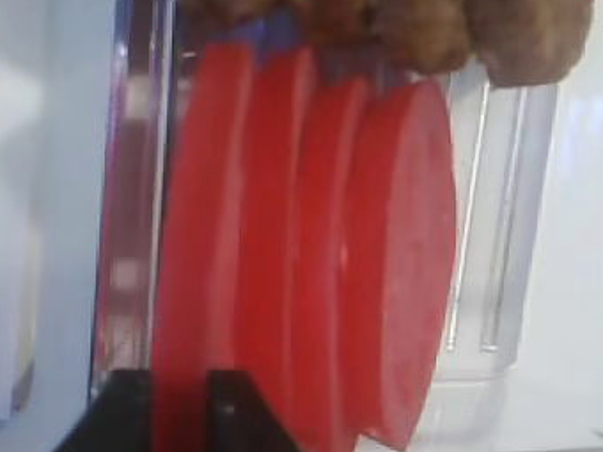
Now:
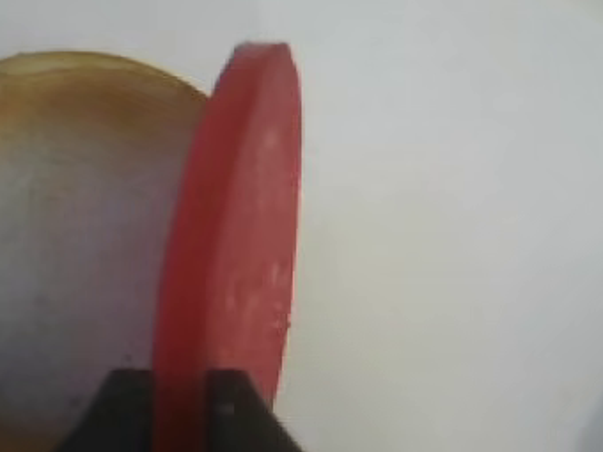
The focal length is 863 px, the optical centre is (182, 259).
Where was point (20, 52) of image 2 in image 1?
out of view
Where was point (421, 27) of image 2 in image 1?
out of view
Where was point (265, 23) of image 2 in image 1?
out of view
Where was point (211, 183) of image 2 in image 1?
moved
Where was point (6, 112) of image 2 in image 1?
out of view
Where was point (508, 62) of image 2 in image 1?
out of view
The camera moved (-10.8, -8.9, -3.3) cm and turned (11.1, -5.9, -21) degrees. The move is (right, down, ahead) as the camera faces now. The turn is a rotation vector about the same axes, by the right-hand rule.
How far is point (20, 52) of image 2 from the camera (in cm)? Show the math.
In image 1: out of view, so can't triangulate
Depth ≈ 18.6 cm
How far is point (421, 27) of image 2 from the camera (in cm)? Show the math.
In image 1: out of view, so can't triangulate
Depth ≈ 20.1 cm
